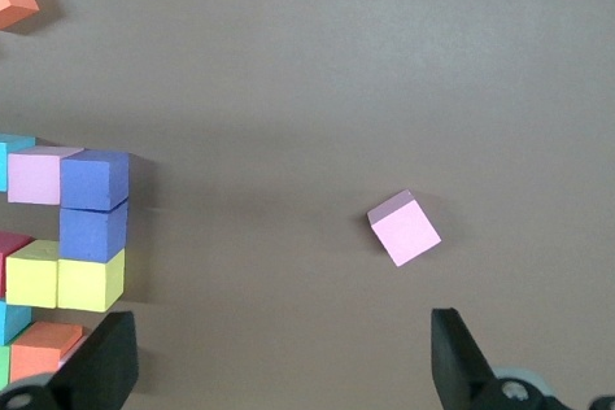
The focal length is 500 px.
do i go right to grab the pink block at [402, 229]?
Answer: yes
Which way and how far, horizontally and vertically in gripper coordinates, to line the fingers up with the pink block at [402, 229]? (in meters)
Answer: 0.112 meters right, 0.098 meters down
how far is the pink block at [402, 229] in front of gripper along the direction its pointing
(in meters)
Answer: 0.405 meters
